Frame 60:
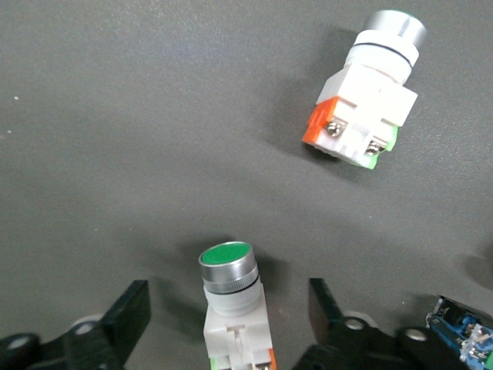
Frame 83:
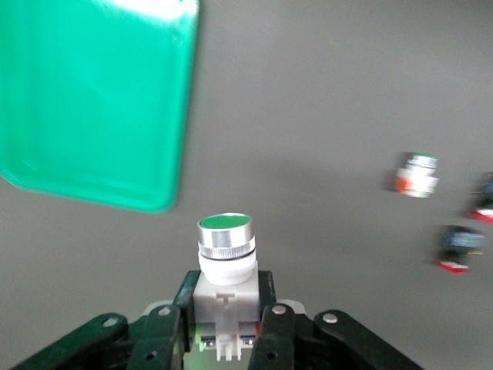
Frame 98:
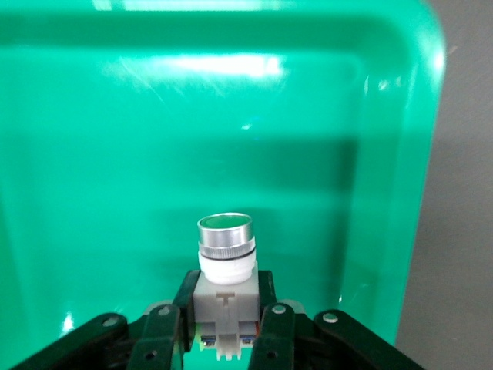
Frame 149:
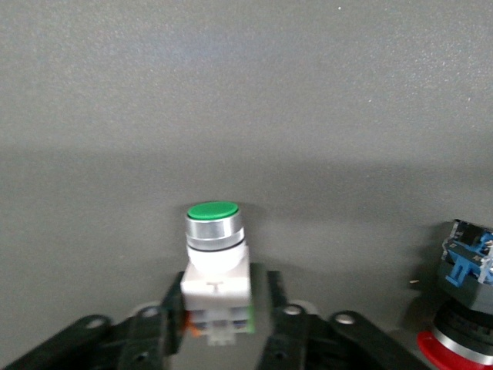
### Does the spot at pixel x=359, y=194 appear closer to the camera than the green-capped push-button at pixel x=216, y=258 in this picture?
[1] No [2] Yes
1

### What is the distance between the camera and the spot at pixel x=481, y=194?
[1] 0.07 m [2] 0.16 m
2

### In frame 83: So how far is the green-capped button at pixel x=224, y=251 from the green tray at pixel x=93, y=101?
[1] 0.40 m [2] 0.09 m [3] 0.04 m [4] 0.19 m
1

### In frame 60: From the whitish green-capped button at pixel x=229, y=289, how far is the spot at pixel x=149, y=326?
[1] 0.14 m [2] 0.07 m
2

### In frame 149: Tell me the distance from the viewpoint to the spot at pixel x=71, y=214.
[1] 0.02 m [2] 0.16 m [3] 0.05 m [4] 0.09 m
2

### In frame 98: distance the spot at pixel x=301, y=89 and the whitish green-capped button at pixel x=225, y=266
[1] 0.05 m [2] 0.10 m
2

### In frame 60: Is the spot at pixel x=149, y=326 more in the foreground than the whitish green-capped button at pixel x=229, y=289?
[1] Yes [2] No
2

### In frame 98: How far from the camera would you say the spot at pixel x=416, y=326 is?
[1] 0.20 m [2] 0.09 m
1

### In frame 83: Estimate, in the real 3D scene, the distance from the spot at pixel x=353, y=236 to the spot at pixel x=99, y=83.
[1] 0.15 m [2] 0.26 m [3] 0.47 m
3

